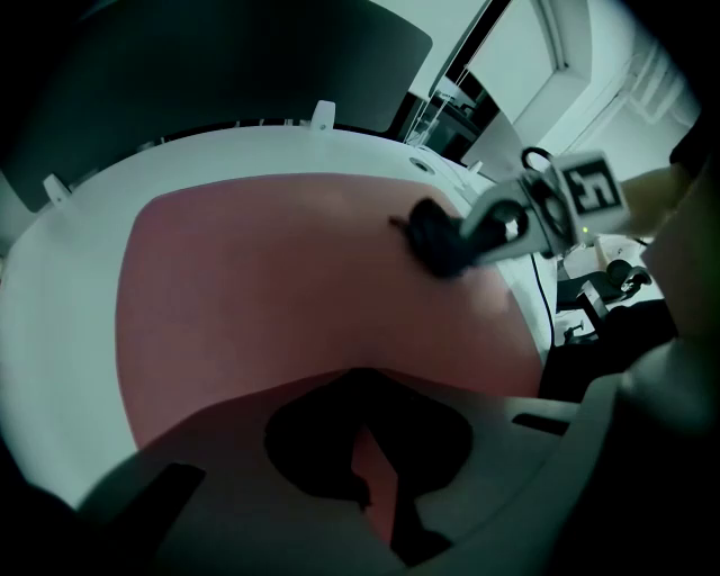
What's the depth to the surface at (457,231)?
17.3 cm
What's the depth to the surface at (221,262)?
10.5 cm
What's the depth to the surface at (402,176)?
25.7 cm
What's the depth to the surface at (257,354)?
9.2 cm
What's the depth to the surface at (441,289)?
16.7 cm
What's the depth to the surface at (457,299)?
17.0 cm
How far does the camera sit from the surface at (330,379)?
10.1 cm
